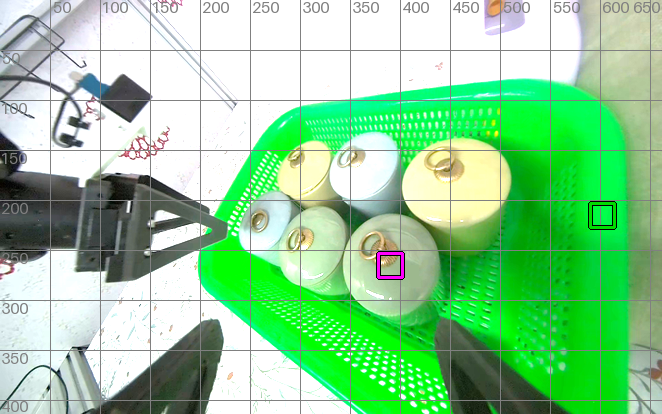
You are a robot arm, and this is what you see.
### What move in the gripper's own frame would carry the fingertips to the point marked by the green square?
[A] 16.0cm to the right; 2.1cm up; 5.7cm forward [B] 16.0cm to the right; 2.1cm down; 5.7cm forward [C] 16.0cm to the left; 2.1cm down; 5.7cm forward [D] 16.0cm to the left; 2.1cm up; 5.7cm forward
A

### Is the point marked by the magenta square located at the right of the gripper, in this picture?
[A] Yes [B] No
A

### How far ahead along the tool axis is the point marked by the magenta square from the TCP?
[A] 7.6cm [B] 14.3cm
A

